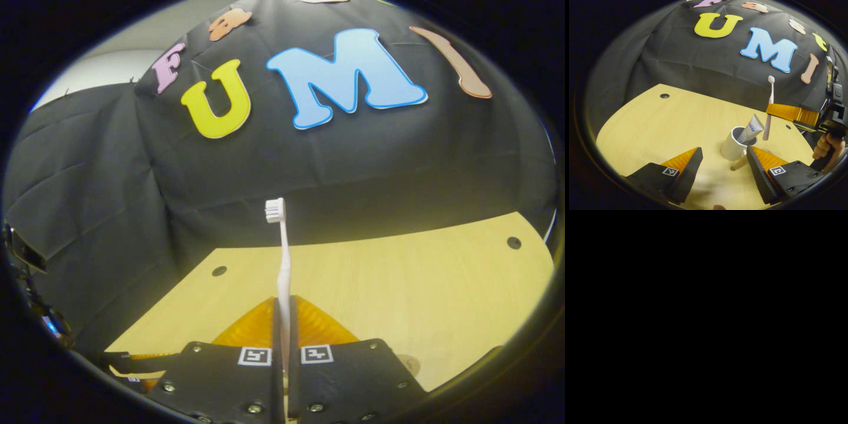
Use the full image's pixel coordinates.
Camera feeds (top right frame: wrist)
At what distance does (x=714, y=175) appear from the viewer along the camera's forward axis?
9.72 inches

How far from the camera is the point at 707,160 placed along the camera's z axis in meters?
0.30

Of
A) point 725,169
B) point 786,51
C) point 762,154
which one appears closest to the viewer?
point 762,154

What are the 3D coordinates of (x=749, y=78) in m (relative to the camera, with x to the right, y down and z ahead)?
(0.361, -0.274, 0.747)

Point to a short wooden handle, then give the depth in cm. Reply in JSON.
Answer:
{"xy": [739, 164], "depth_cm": 23.9}

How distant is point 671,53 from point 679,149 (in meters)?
0.89

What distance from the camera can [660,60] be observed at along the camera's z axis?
76.4 centimetres

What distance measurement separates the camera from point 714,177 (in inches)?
9.42

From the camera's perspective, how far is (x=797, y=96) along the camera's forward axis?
619mm

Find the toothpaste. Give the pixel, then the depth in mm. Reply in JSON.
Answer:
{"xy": [750, 132], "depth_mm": 245}

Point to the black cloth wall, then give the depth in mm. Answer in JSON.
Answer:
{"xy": [690, 67], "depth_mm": 777}

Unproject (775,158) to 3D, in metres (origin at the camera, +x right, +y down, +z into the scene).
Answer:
(0.084, 0.081, 0.080)

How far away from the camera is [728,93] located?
0.84 meters

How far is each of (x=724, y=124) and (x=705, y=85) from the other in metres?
0.48

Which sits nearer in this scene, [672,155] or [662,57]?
[672,155]

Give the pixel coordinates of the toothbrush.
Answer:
(767, 126)

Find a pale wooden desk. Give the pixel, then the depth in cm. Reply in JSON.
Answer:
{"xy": [655, 128], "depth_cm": 38.0}

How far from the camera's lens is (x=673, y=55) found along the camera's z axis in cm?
73.6

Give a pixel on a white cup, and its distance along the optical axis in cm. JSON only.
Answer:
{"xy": [732, 144], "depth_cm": 27.5}

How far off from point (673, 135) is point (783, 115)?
416 millimetres

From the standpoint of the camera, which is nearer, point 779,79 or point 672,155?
point 672,155

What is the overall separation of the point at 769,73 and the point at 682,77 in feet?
2.70

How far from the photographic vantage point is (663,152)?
28.9 centimetres
